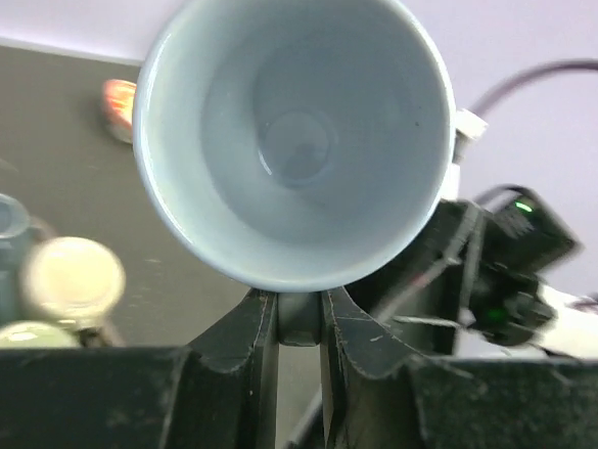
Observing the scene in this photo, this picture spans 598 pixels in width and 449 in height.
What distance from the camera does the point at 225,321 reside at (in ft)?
0.31

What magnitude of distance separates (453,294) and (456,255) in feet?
0.08

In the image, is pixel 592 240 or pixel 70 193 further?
pixel 592 240

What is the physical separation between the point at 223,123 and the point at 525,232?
0.843 feet

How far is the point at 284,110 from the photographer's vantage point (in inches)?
5.69

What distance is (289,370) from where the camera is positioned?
0.62 meters

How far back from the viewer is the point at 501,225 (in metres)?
0.31

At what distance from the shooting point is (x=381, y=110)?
5.05 inches

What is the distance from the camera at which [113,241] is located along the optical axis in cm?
52.5

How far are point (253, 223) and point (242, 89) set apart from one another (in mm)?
45

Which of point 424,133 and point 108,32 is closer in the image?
point 424,133

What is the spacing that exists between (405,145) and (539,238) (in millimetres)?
225

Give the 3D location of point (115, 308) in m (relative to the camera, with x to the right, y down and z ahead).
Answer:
(-0.218, 0.099, 0.469)

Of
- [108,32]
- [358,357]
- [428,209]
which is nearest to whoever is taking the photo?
[358,357]

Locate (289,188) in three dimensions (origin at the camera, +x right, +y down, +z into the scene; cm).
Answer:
(-0.4, -1.3, 15.0)

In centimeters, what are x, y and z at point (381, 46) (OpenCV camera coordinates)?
(2.3, -5.0, 11.3)

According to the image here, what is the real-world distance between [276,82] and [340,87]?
0.072 ft

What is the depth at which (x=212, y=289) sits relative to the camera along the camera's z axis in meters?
0.60

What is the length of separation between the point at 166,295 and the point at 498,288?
403 mm

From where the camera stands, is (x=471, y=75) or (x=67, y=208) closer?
(x=67, y=208)

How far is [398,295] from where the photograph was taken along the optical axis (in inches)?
9.02

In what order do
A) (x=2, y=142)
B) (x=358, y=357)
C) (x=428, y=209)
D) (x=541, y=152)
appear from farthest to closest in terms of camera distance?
(x=541, y=152) → (x=2, y=142) → (x=428, y=209) → (x=358, y=357)

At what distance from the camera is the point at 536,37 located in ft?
2.10
